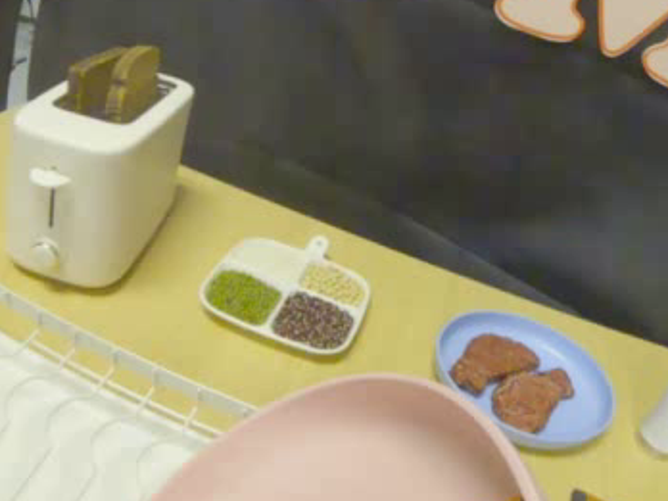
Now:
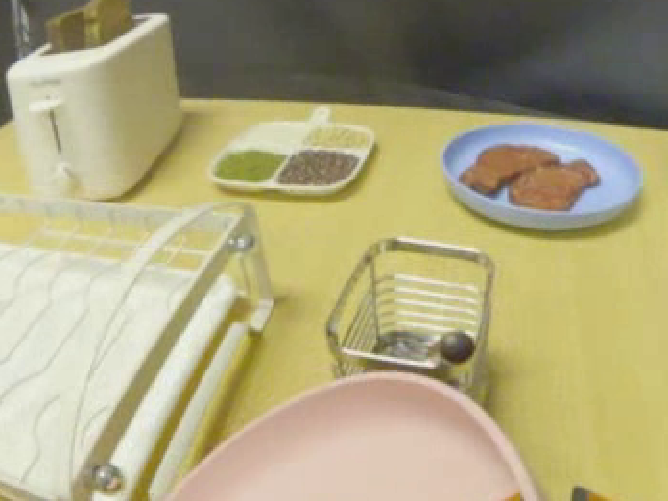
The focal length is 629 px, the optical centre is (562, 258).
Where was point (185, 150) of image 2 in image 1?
[175, 239]
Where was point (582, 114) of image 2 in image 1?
[560, 297]
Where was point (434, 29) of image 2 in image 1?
[444, 171]
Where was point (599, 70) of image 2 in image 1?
[586, 255]
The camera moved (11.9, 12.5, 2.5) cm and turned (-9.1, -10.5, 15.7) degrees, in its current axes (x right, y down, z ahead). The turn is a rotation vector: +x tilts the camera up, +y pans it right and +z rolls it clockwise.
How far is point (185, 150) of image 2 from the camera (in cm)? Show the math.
Same point in image 1: (175, 239)
Lens distortion: too large to triangulate
Depth ≈ 64.4 cm
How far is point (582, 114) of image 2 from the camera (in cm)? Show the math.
Same point in image 1: (560, 297)
Lens distortion: too large to triangulate
Depth ≈ 86.7 cm
